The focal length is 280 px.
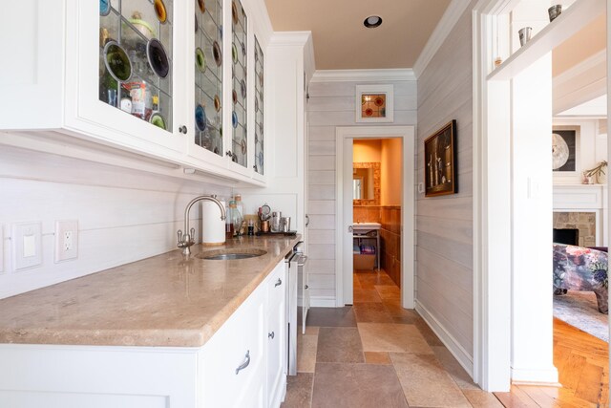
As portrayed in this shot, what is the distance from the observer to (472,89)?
1.87 meters

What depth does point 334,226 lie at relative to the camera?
127 inches

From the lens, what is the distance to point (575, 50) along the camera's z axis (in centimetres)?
276

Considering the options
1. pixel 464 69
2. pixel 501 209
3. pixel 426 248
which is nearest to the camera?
pixel 501 209

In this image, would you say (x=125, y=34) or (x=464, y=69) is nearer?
(x=125, y=34)

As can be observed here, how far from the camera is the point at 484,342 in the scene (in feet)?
5.66

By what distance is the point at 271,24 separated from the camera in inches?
92.4

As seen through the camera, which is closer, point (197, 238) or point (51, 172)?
point (51, 172)

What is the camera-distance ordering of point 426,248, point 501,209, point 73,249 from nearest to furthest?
point 73,249 → point 501,209 → point 426,248

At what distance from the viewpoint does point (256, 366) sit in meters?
1.02

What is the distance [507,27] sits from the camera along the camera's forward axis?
1.72 meters

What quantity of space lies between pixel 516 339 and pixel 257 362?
1701mm

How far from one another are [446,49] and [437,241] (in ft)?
5.44

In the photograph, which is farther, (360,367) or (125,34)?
(360,367)

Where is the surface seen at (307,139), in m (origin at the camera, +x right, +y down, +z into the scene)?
(0.03, -0.73, 3.16)

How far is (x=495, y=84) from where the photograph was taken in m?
1.70

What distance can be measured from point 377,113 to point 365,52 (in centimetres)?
67

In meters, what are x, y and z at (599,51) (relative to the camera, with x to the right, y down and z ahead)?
(2.96, -1.54, 2.79)

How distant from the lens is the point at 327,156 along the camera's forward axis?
10.6 ft

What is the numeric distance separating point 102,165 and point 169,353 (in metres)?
0.82

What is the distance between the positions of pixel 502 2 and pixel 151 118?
2017mm

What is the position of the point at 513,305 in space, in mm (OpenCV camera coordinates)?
(1287, 627, 1714)

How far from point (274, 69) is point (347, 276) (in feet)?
7.66
